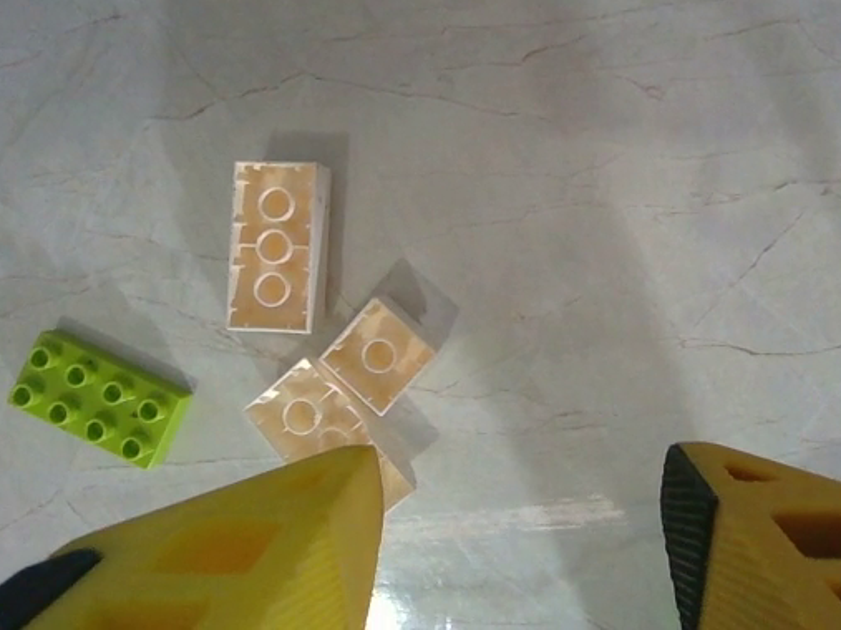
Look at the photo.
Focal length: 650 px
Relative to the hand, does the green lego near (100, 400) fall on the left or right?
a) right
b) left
b
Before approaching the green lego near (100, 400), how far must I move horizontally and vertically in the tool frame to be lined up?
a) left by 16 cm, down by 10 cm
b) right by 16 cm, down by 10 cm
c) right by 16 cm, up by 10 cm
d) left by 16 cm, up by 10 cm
a
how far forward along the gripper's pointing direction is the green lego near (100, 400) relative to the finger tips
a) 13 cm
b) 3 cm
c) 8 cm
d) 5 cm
a
